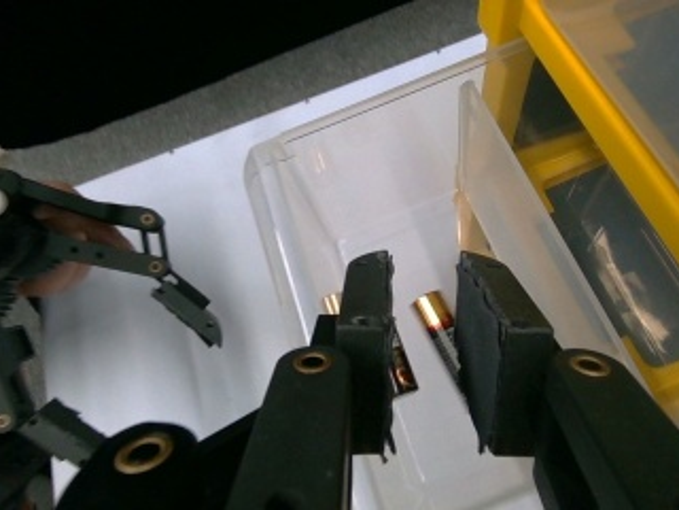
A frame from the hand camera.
> What's the z-distance of the point at [559, 77] from the camera, in cm?
It's 12.7 cm away.
> What's the z-distance of the point at [245, 404] from the camera, in cm?
It's 31.7 cm away.
> What's the z-distance of the point at [527, 47] from the camera, in cm?
It's 14.1 cm away.
> What's the z-distance of the point at [264, 360] from the camera, in cm?
It's 32.6 cm away.
> What's the z-distance of the point at [172, 409] from the camera, in cm?
It's 32.5 cm away.
